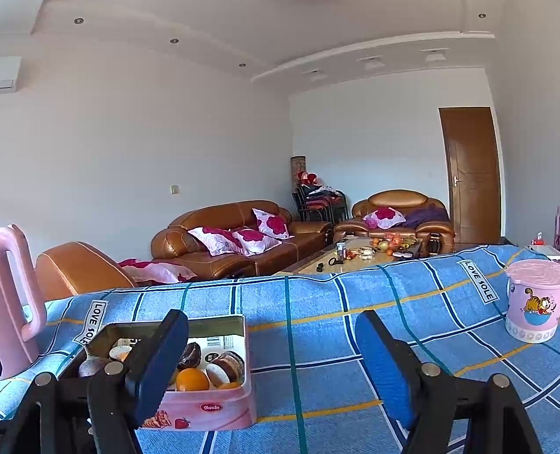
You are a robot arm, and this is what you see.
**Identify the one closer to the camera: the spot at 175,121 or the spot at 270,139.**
spot at 175,121

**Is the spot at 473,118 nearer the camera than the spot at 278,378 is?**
no

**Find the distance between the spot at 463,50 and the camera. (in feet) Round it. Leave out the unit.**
8

